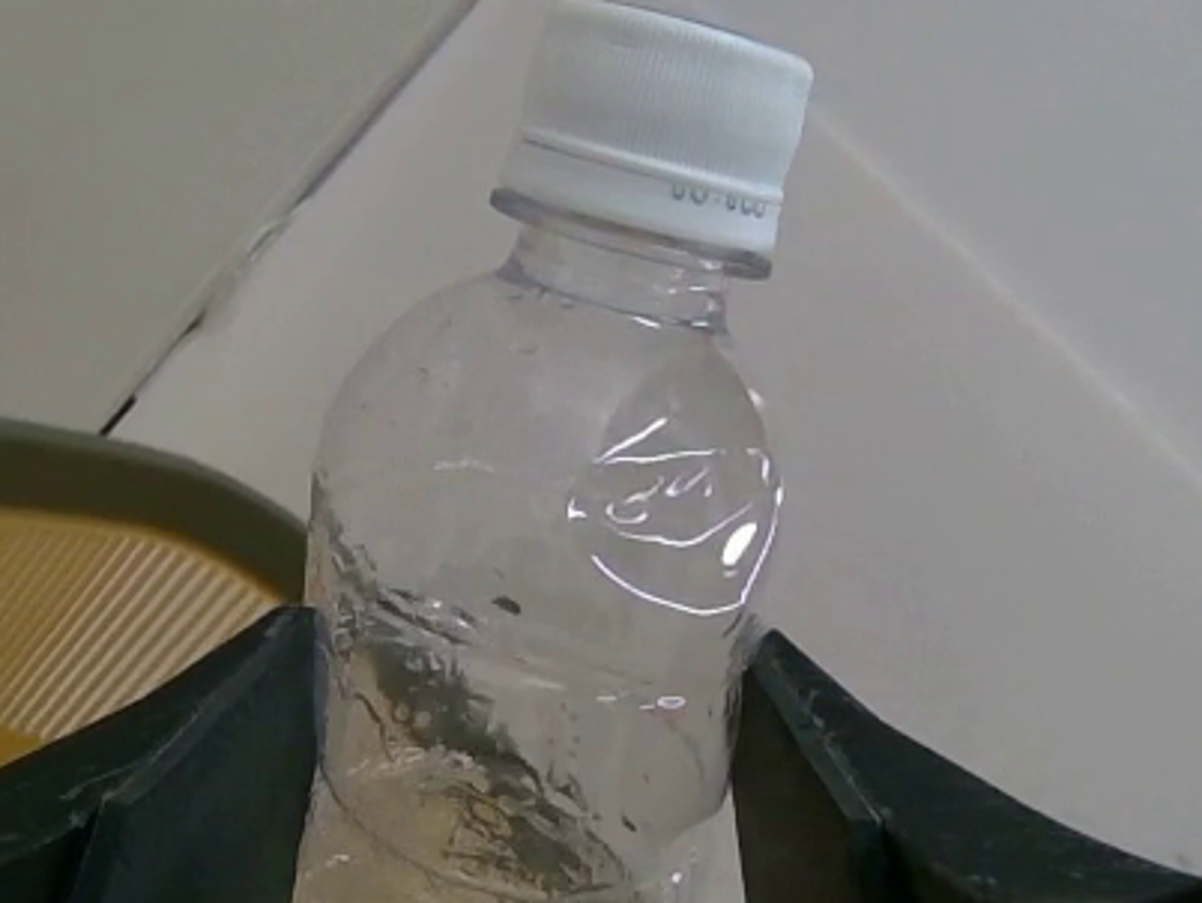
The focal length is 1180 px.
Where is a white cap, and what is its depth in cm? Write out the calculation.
Location: (659, 118)
Opposite edges: (527, 91), (791, 157)
Size in the image = √((791 − 527)² + (157 − 91)²) = 272 px
Actual size ≈ 2.8 cm
Depth = focal length × actual size / size in the image = 1180 × 2.8 / 272 = 12.1 cm
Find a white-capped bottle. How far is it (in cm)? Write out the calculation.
Location: (545, 515)
Opposite edges: (311, 599), (749, 644)
Size in the image = √((749 − 311)² + (644 − 599)²) = 440 px
Actual size ≈ 5.2 cm
Depth = focal length × actual size / size in the image = 1180 × 5.2 / 440 = 13.9 cm
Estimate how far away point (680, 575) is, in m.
0.132
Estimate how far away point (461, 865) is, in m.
0.138
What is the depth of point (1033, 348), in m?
0.508
